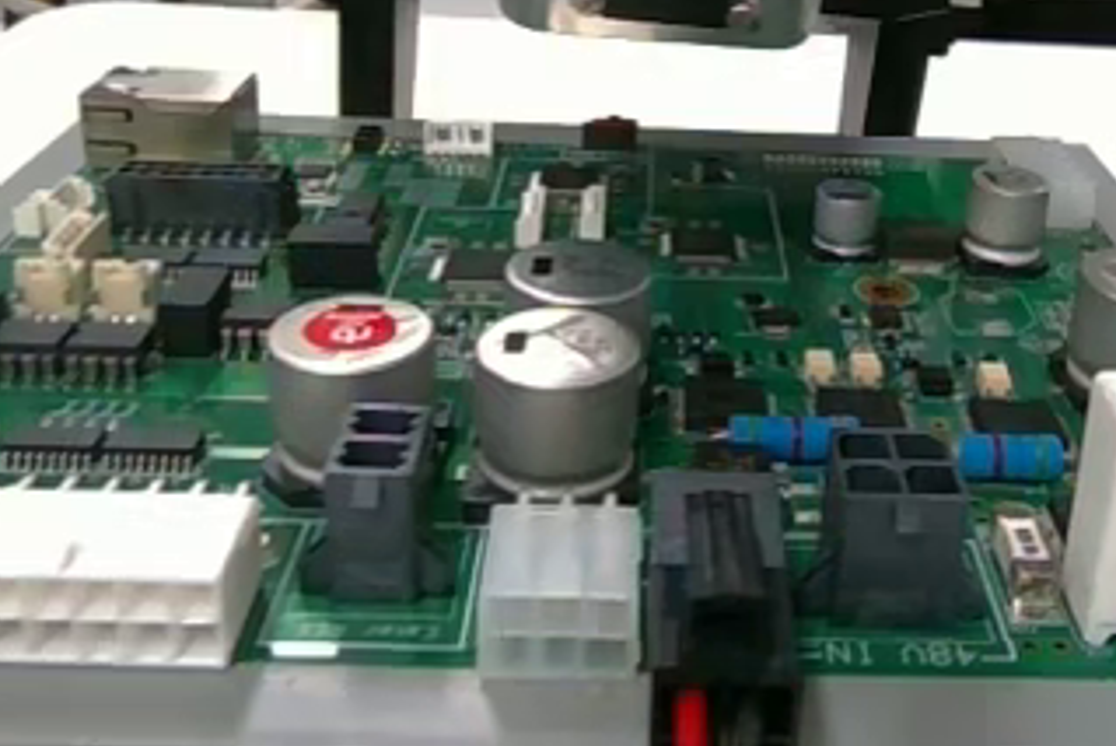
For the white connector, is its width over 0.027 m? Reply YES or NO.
NO
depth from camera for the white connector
I'd estimate 0.120 m.
